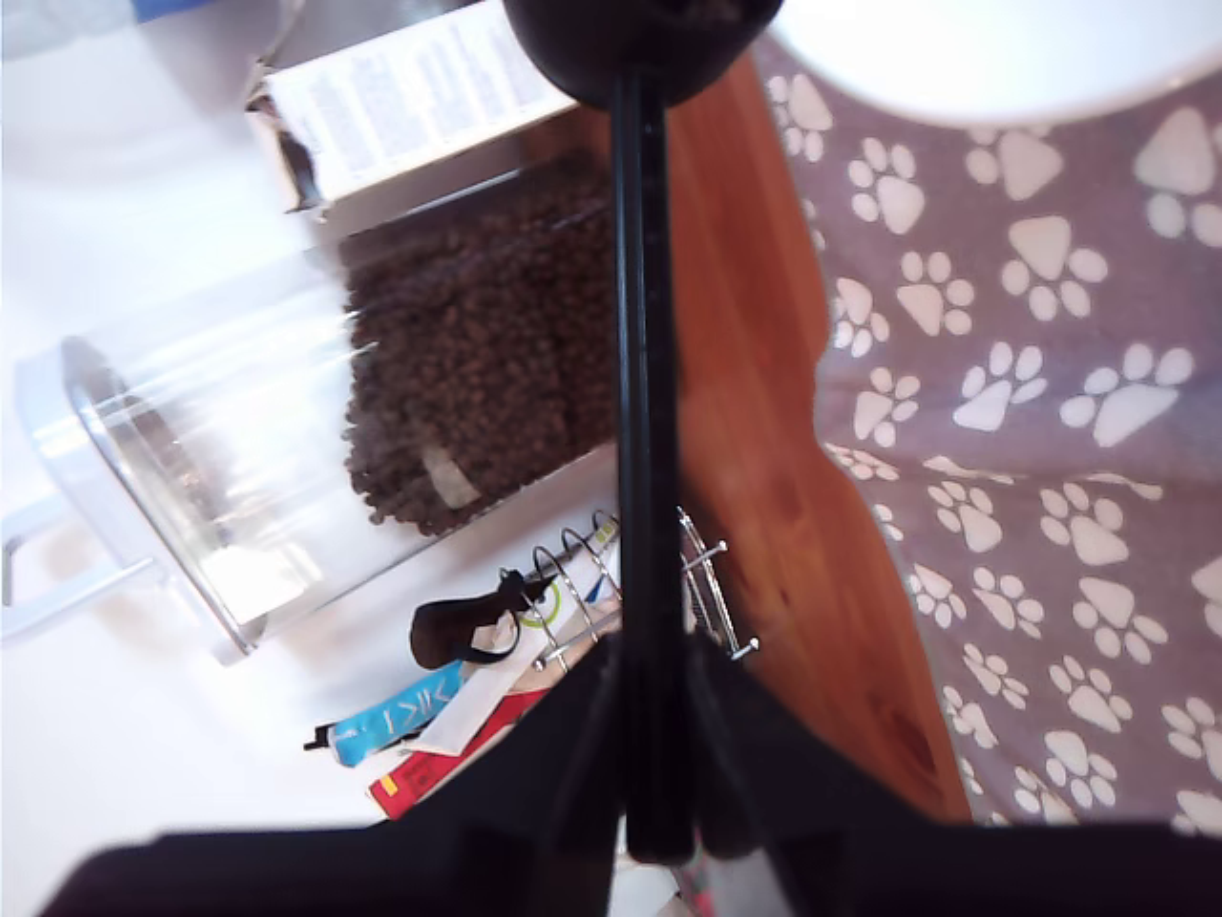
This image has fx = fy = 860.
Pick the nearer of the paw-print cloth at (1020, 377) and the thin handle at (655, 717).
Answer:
The thin handle
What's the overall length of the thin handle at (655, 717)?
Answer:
Approximately 114 mm
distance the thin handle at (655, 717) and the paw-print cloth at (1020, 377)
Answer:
Approximately 207 mm
